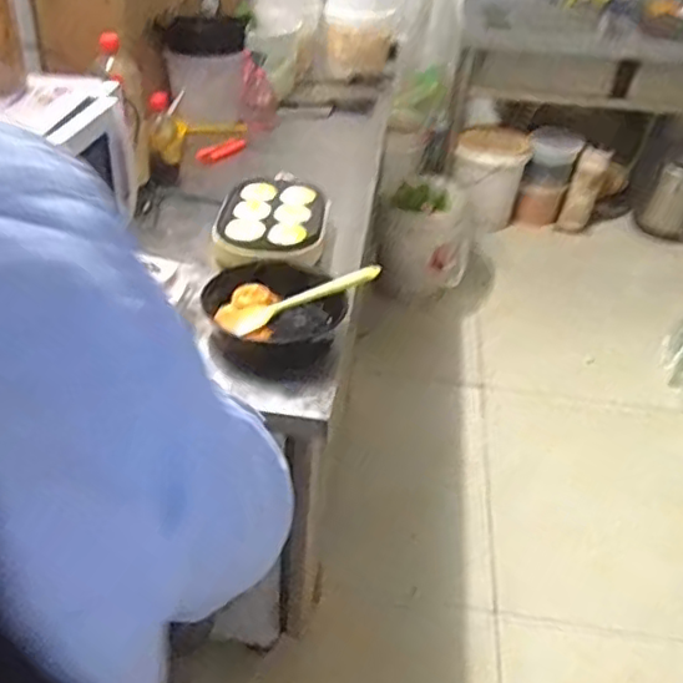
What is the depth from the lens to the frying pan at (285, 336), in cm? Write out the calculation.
Opposite edges: (201, 307), (348, 307)
True span across the view ≈ 23.0 cm
Apparent span = 348 - 201 = 147 px
Focal length ≈ 730 px
Distance from the camera = focal length · true span / apparent span = 730 · 23.0 / 147 = 114.2 cm
